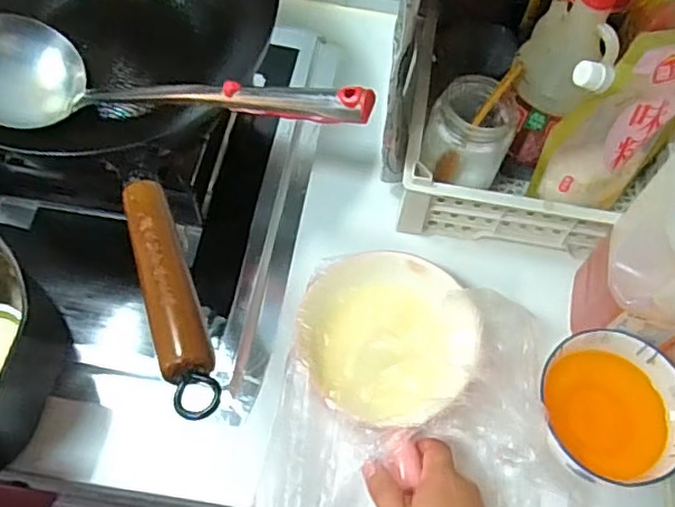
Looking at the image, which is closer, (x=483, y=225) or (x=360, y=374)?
(x=360, y=374)

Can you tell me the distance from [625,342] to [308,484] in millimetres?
285

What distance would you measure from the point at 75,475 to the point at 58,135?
28.6 centimetres

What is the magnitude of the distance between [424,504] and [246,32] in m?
0.415

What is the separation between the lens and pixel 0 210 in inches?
24.73

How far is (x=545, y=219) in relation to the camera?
588mm

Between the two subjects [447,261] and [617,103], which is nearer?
[617,103]

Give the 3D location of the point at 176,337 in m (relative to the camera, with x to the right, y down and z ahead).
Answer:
(-0.095, 0.050, 0.382)

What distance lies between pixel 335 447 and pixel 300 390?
50 mm

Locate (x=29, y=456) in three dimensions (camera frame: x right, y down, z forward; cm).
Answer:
(-24.1, 15.9, 51.3)

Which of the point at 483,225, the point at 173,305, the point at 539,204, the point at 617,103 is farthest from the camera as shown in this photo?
the point at 483,225

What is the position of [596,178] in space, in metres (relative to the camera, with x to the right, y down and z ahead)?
(0.236, -0.069, 0.565)

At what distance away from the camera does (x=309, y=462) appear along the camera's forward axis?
1.529ft

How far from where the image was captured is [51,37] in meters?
0.592

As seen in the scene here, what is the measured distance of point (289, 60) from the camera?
0.732 metres

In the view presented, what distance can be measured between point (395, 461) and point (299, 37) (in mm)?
498

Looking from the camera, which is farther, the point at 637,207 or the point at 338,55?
the point at 338,55

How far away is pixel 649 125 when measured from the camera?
520 millimetres

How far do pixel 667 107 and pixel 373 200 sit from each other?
0.288 meters

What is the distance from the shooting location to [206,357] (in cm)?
38.3

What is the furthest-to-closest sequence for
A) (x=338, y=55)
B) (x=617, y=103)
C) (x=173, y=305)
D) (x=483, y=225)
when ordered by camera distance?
(x=338, y=55) → (x=483, y=225) → (x=617, y=103) → (x=173, y=305)

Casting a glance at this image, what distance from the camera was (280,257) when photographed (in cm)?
61.6

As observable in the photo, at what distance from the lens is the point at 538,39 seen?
0.560 m
